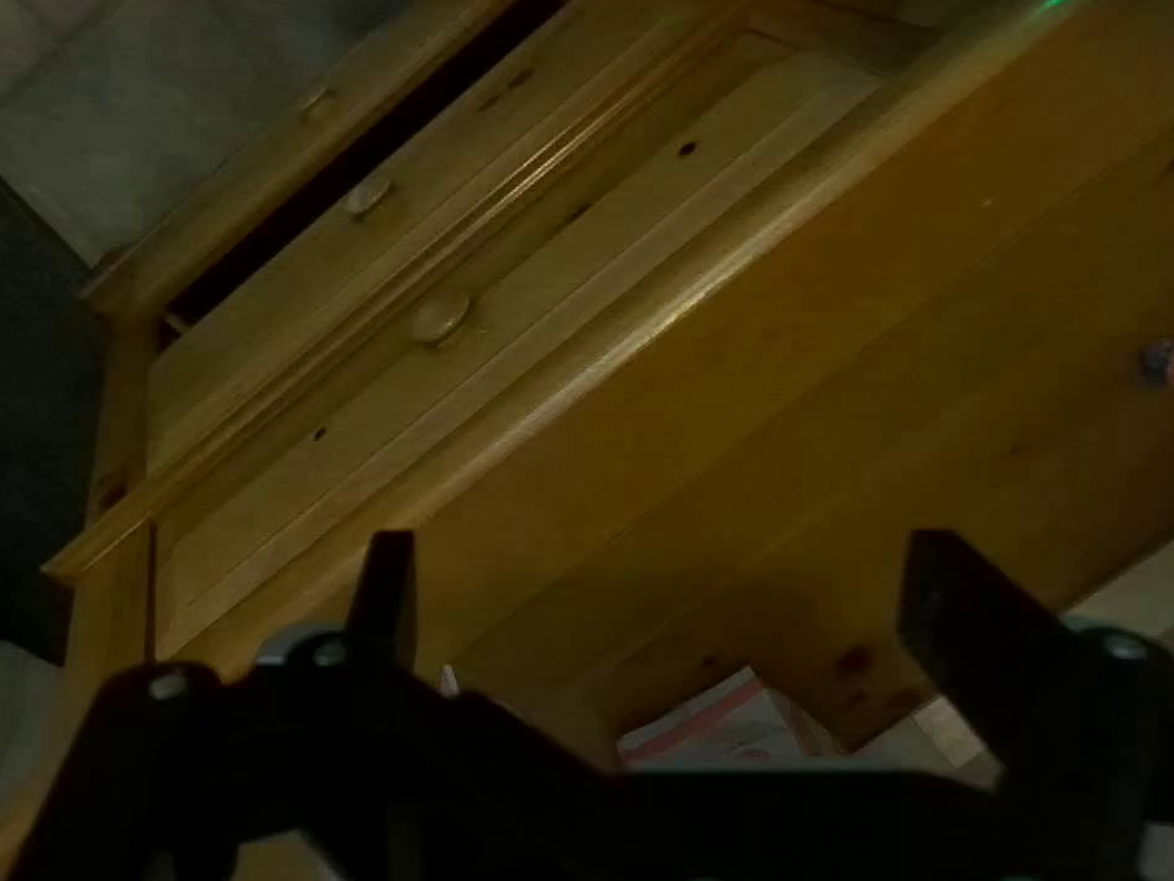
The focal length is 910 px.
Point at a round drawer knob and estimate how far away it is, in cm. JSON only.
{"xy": [439, 315], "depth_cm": 55.9}
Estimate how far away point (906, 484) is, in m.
0.490
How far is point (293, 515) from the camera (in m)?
0.543
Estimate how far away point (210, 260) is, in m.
0.860
